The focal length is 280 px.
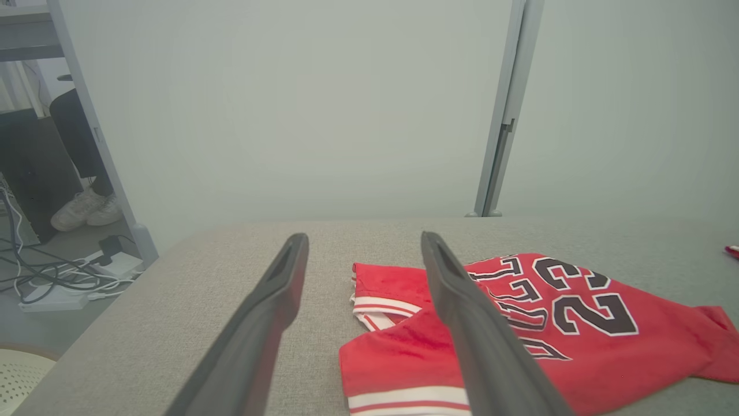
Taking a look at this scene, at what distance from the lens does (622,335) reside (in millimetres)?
260

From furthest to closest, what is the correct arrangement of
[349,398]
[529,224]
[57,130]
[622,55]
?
[57,130], [622,55], [529,224], [349,398]

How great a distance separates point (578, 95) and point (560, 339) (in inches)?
27.93

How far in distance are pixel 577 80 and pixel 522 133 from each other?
0.172 meters

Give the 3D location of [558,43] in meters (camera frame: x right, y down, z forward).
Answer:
(0.446, -0.420, 0.645)

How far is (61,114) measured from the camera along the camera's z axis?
1.224 metres

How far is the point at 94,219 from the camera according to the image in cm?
134.1

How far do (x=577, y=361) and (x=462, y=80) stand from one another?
25.02 inches

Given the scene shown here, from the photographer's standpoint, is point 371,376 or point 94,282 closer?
point 371,376

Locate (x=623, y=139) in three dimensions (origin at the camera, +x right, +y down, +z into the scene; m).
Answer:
(0.706, -0.225, 0.755)

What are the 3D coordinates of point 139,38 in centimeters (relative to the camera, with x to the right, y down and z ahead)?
(-49.4, -39.2, 57.9)

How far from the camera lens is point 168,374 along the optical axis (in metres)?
0.249

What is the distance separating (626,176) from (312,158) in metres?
0.912

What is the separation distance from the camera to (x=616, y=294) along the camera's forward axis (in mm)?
285

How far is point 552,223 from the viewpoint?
0.503m

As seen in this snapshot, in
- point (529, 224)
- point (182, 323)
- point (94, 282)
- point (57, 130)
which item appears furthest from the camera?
point (57, 130)

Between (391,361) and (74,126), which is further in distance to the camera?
(74,126)

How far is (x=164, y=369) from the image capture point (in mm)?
253

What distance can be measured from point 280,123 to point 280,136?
0.097ft

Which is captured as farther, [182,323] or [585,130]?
[585,130]

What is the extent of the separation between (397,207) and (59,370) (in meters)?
0.705

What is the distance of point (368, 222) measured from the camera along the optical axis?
1.704ft

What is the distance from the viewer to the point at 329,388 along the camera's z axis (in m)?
0.236
